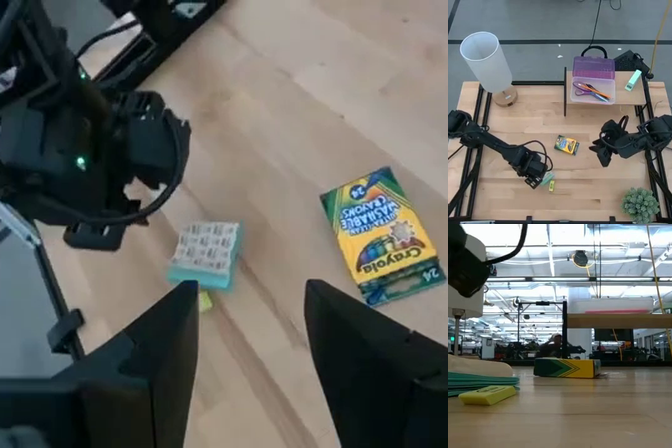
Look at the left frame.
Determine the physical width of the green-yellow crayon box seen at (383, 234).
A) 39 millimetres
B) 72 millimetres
B) 72 millimetres
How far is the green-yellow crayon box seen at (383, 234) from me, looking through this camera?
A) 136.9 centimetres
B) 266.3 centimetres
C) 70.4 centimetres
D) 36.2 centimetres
D) 36.2 centimetres
